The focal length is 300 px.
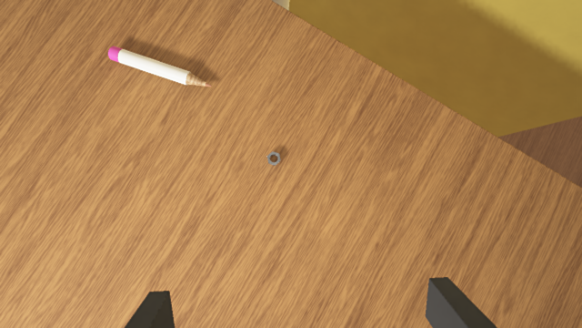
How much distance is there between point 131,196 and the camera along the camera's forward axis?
380 mm

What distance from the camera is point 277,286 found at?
0.381m

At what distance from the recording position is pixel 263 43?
16.18 inches

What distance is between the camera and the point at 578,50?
0.593 m

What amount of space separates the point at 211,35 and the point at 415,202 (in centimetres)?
35.6

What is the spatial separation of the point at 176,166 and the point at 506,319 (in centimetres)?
47.6

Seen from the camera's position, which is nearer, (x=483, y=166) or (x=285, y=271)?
(x=285, y=271)

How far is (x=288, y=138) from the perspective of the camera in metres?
0.400

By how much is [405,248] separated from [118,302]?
367 mm

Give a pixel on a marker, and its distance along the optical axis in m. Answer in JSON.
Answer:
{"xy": [155, 66], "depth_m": 0.381}

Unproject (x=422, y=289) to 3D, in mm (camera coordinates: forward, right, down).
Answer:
(392, 172, 163)

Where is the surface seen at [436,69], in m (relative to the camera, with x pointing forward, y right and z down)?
(0.871, 0.424, -0.273)

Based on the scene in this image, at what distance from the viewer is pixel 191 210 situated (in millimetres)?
383

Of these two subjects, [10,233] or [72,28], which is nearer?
[10,233]

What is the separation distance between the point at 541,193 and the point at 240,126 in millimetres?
424

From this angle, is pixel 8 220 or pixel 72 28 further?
pixel 72 28

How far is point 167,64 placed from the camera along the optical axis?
0.400 meters

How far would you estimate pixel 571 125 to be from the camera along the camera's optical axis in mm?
1168

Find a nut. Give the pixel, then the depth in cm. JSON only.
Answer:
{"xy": [274, 163], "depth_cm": 38.7}
